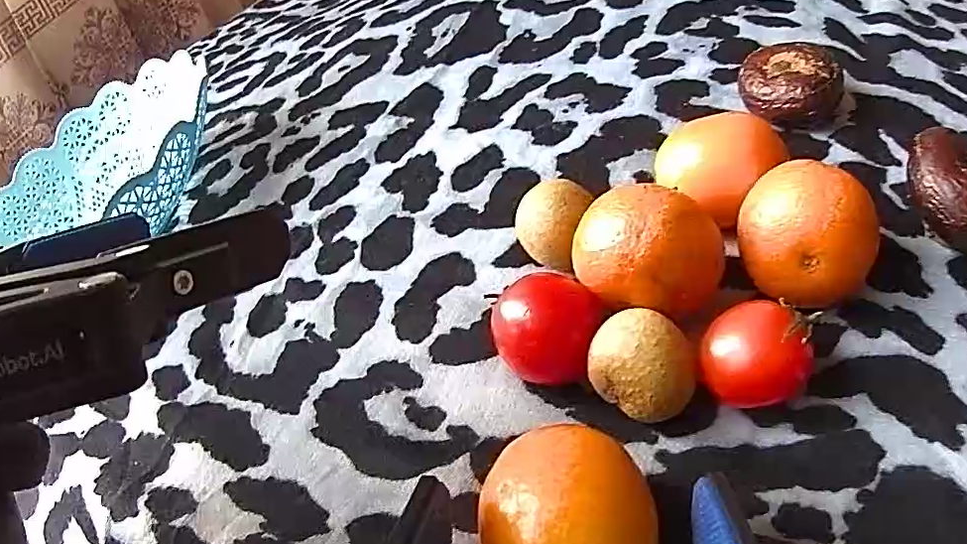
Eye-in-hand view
**If someone pokes the left side of the dark wrinkled fruit at [965, 199] from the camera's perspective, does it slide farther or closer with respect to the small tan fruit at [640, 355]?
[A] farther
[B] closer**
[A]

**If the right half of the photo were blacked out, could you still see the dark wrinkled fruit at [965, 199]?
[A] no
[B] yes**
[A]

